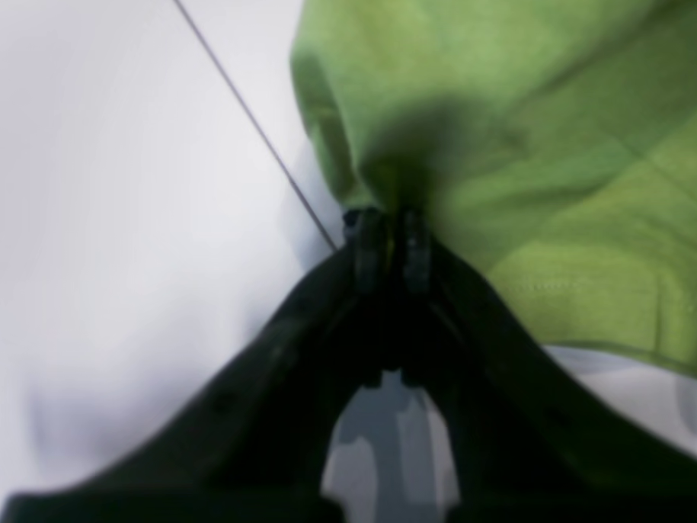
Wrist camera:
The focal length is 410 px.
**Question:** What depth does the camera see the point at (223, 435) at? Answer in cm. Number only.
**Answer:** 5.7

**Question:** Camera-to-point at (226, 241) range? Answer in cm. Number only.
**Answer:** 12.2

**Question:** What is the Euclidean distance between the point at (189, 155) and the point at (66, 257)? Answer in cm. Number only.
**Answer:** 4.5

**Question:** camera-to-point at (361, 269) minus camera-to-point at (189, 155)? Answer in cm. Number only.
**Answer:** -3.7

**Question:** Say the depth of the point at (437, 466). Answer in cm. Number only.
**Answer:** 11.8

